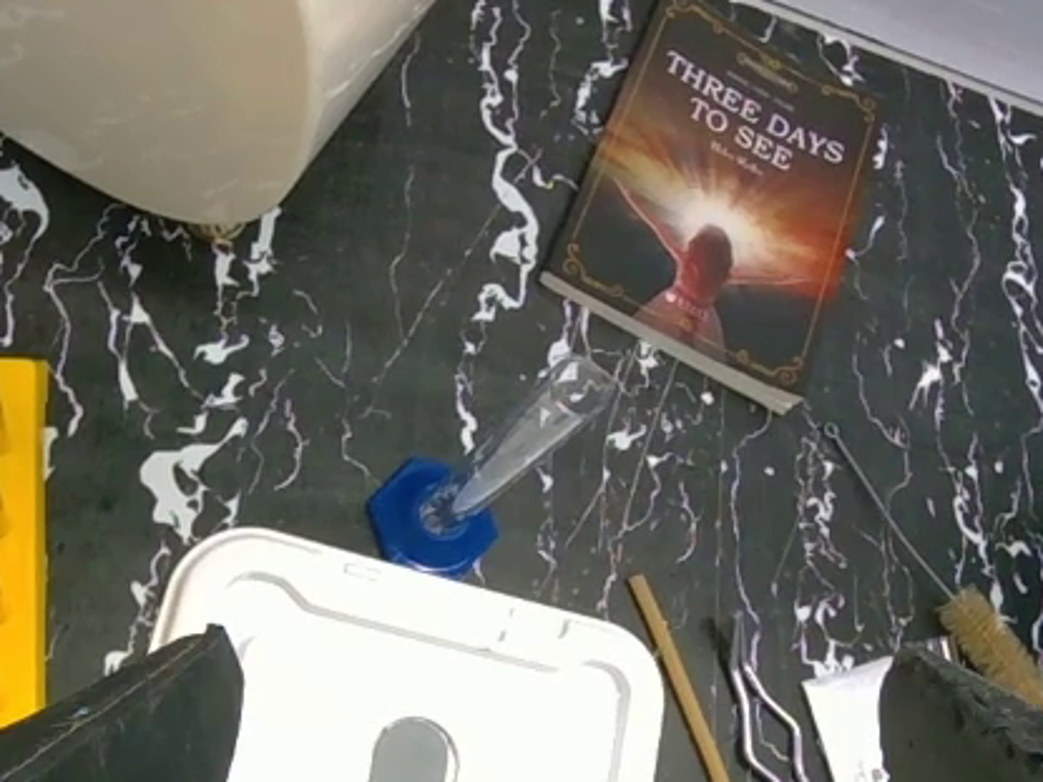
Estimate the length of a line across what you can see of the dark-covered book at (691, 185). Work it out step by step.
True size ≈ 14.2 cm
Edge pixels: (599, 146), (842, 249)
Size in the image = sqrt((842 - 599)^2 + (249 - 146)^2) = 264 px
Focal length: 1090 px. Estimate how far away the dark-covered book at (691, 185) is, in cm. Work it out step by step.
Depth = focal length * true size / size in the image = 1090 * 14.2 / 264 = 58.6 cm
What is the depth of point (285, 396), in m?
0.47
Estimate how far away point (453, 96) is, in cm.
53.7
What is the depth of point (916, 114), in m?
0.66
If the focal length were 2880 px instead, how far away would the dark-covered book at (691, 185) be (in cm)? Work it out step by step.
Depth = focal length * true size / size in the image = 2880 * 14.2 / 264 = 154.9 cm
